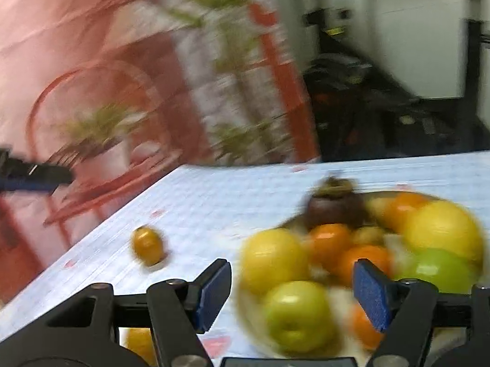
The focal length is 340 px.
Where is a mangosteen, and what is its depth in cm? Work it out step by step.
Position in the image: (333, 202)
Endpoints: (306, 203), (364, 202)
Apparent span = sqrt((364 - 306)**2 + (203 - 202)**2) = 58 px
Real span ~ 4.9 cm
Distance from the camera = focal length * real span / apparent span = 340 * 4.9 / 58 = 28.7 cm
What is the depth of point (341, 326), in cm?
21.8
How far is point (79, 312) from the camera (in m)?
0.069
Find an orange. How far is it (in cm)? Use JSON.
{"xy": [361, 328], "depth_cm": 18.9}
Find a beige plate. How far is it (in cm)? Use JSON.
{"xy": [251, 328], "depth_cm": 21.8}
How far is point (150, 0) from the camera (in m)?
0.833
